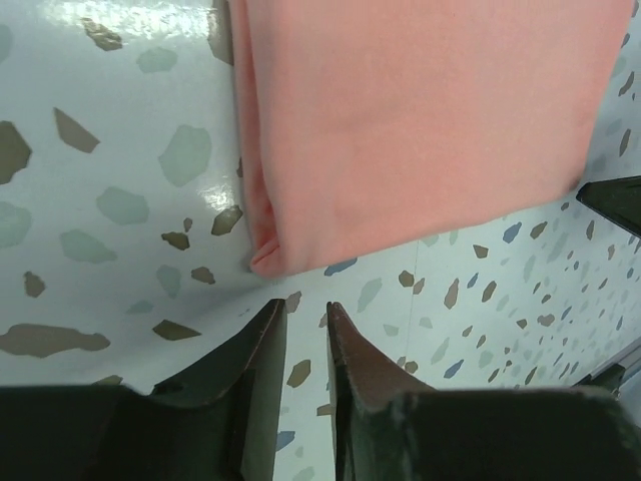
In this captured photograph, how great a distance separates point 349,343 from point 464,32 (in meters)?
0.139

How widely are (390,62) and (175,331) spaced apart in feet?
0.432

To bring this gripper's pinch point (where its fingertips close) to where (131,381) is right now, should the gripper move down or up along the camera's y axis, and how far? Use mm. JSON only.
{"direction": "down", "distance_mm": 28}

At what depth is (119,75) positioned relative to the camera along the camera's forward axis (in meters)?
0.113

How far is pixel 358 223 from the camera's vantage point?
0.167 metres

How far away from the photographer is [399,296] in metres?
0.215

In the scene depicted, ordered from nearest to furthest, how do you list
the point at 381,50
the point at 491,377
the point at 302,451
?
the point at 381,50 < the point at 302,451 < the point at 491,377

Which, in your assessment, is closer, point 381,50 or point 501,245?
point 381,50

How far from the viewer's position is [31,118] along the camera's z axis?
106mm

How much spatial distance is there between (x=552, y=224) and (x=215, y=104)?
0.253m

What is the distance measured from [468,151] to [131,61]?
0.478 ft

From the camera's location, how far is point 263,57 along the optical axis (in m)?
0.122

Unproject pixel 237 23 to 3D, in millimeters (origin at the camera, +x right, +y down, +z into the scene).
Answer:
(-28, -70, 123)

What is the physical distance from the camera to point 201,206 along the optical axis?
5.48 inches

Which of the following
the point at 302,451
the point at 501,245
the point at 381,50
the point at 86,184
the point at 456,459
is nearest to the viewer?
the point at 456,459

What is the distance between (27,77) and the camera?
0.336 feet

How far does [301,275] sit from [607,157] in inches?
10.42

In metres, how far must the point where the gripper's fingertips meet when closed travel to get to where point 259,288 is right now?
0.026

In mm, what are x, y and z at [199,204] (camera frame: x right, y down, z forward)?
(-45, -14, 139)

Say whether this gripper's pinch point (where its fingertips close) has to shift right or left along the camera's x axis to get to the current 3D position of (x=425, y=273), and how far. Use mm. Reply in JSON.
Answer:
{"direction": "right", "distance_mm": 64}

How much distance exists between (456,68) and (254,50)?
9.0 cm

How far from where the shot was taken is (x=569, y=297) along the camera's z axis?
34.1cm

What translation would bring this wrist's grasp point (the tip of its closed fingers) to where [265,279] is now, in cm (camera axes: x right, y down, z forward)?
(-1.7, -1.0, 1.6)

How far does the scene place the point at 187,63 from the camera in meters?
0.122

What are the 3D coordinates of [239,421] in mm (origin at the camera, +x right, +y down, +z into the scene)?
(-14, 28, 61)

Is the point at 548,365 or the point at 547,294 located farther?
the point at 548,365

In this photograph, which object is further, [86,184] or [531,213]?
[531,213]
